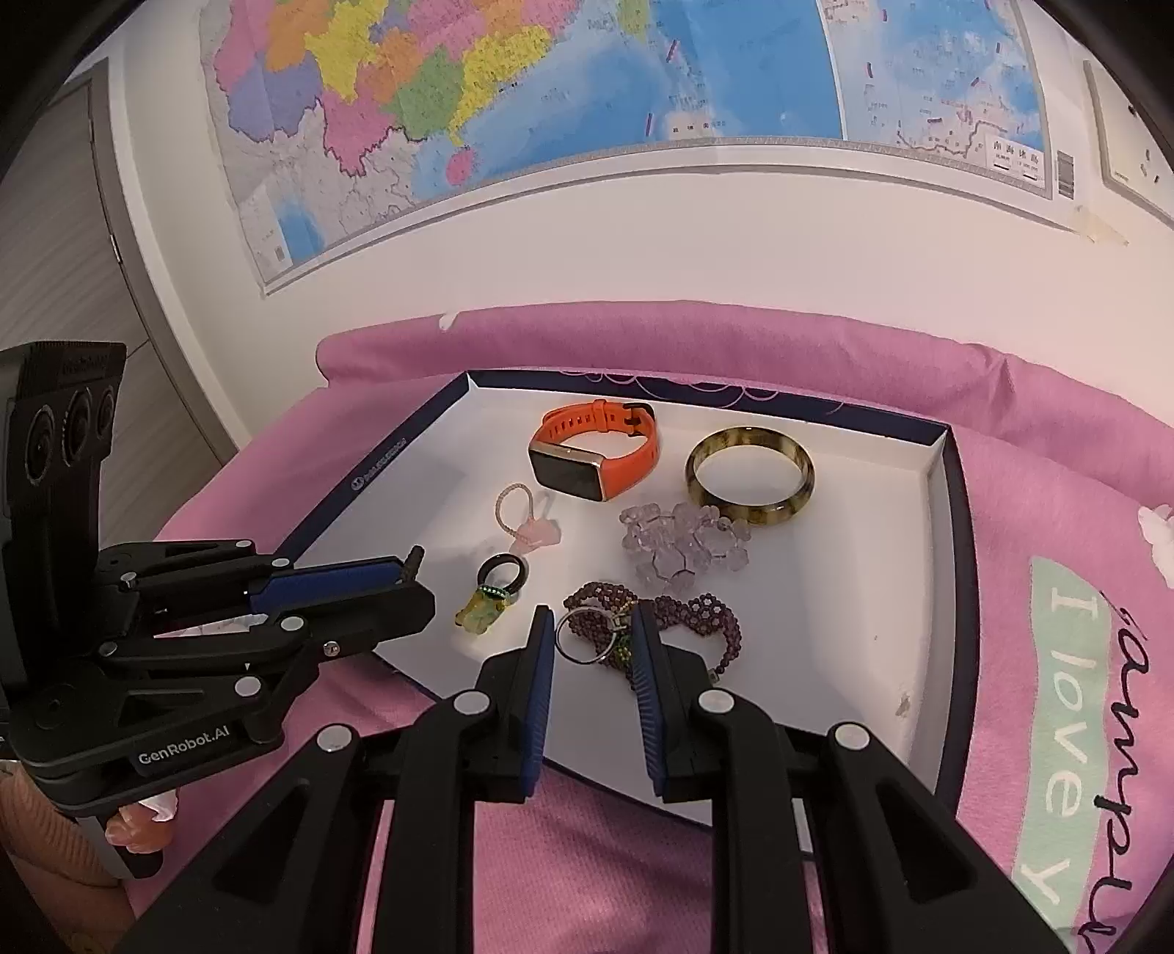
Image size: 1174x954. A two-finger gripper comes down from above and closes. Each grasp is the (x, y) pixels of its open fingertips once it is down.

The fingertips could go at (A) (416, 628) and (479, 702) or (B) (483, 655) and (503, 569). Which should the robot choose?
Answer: B

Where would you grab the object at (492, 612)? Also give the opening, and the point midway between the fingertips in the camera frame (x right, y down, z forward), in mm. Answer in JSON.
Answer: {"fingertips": [[457, 579], [526, 652]], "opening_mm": 54, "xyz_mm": [-42, 43, 178]}

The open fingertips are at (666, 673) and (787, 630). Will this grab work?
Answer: Yes

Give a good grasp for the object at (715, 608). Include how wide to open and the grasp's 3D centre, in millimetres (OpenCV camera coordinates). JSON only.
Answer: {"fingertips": [[655, 625], [762, 671]], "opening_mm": 43, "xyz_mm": [41, 49, 149]}

